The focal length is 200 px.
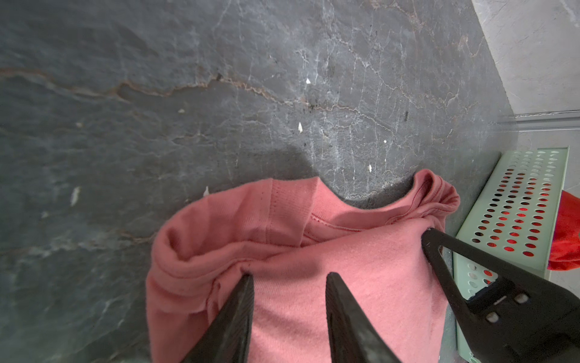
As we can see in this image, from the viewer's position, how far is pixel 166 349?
8.0 centimetres

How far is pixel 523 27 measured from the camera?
303 millimetres

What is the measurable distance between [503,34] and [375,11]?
34.4 cm

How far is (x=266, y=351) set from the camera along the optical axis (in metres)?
0.098

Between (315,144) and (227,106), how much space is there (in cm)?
5.4

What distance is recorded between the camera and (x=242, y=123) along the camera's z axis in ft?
0.307

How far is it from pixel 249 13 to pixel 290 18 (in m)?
0.023

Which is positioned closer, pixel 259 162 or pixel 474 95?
pixel 259 162

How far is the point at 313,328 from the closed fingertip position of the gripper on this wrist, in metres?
0.035

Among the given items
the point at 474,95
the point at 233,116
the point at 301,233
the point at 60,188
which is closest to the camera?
the point at 60,188

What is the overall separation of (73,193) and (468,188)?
1.387ft

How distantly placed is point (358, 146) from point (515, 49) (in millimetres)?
426

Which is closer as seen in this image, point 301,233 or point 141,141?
point 141,141

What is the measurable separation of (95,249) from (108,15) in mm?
71

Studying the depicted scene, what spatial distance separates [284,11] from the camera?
0.330 ft

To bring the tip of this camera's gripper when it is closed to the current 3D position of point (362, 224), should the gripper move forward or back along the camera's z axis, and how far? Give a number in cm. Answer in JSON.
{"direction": "forward", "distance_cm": 5.2}

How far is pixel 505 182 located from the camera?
344 mm

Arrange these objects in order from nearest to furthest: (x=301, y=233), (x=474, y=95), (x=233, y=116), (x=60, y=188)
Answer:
(x=60, y=188) < (x=233, y=116) < (x=301, y=233) < (x=474, y=95)

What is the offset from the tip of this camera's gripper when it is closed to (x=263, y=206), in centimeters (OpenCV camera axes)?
(-1.2, -3.6, 0.4)

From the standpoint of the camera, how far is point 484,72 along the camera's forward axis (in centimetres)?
30.5

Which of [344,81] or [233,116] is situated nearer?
[233,116]

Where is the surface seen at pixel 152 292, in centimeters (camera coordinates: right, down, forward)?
(-5.2, 4.2, 7.6)

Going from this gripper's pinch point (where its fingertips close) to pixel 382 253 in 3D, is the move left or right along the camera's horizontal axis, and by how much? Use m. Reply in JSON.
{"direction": "right", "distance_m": 0.066}

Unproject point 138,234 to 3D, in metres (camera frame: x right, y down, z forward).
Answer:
(-0.056, 0.021, 0.074)

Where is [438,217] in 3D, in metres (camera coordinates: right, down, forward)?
(0.152, 0.043, 0.208)

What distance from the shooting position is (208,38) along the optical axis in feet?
0.269

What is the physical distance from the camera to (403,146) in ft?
0.595
